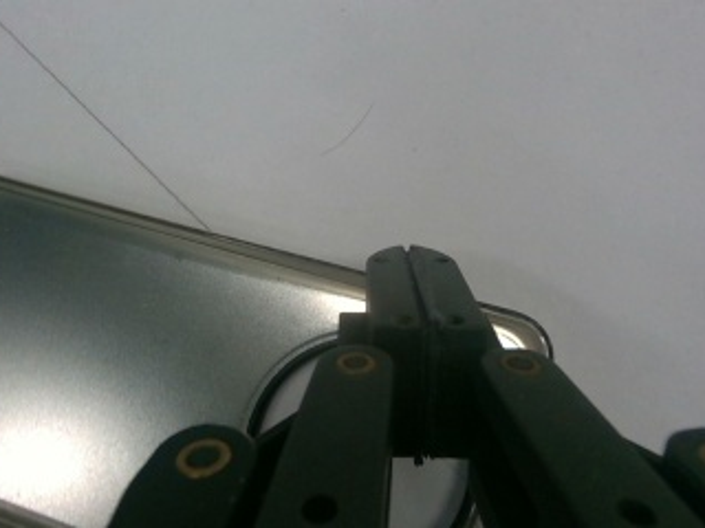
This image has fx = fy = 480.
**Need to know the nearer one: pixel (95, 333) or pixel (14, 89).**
The nearer one is pixel (95, 333).

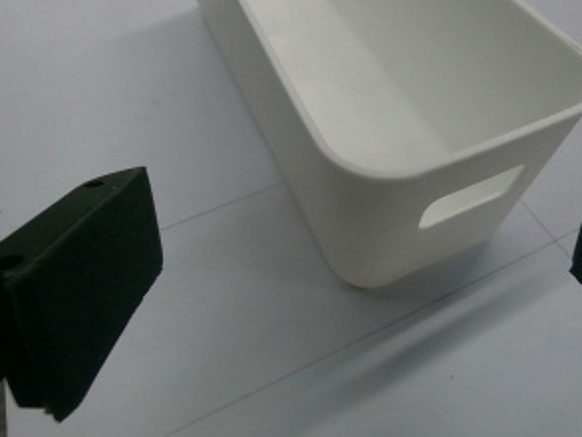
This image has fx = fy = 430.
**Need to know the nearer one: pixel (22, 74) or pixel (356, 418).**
The nearer one is pixel (356, 418).

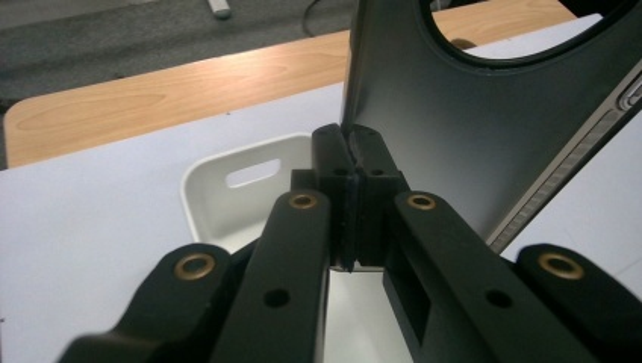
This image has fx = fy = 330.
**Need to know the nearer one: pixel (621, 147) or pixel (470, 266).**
The nearer one is pixel (470, 266).

